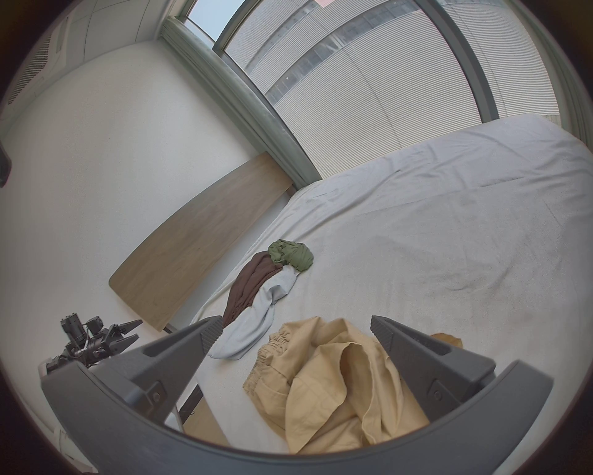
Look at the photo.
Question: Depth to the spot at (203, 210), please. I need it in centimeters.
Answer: 91.4 centimeters, roughly.

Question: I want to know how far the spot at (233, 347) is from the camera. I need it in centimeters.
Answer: 37.9 centimeters, roughly.

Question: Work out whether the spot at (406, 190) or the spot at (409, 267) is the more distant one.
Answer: I'd go with the spot at (406, 190).

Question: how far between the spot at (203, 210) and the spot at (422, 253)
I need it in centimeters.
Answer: Looks like 107.7 centimeters.

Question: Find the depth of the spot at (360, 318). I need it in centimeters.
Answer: Its depth is about 28.8 centimeters.

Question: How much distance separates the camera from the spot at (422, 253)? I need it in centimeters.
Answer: I'd say 29.5 centimeters.

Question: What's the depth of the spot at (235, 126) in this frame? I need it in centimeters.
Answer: Estimated at 122.4 centimeters.

